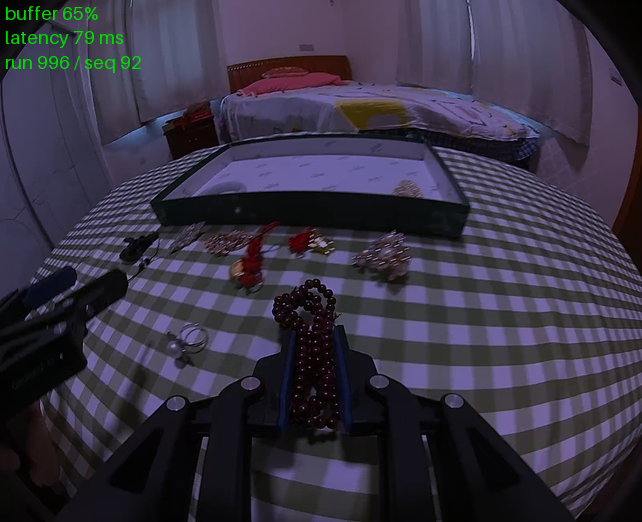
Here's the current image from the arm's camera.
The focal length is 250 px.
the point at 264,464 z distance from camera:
0.087 meters
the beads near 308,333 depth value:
0.115 meters
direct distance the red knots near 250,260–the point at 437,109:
0.853 meters
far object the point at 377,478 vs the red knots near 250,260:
the red knots near 250,260
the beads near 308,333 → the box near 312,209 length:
0.116 meters
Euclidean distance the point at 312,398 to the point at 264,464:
0.042 meters
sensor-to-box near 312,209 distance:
0.198 meters
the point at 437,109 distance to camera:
0.615 meters
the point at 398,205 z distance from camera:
0.176 meters
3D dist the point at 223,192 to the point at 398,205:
0.217 meters
